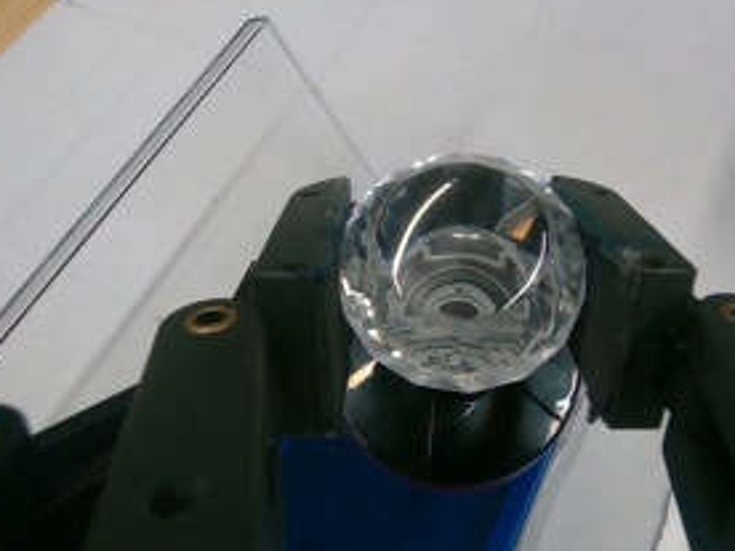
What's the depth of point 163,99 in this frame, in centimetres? About 26.8cm.
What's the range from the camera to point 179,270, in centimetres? The depth is 23.1cm.
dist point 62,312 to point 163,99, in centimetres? Somewhere around 10.4cm.
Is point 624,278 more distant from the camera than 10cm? No
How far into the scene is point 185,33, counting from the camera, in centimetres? I'd estimate 28.4cm.
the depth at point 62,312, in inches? Its depth is about 9.0in.
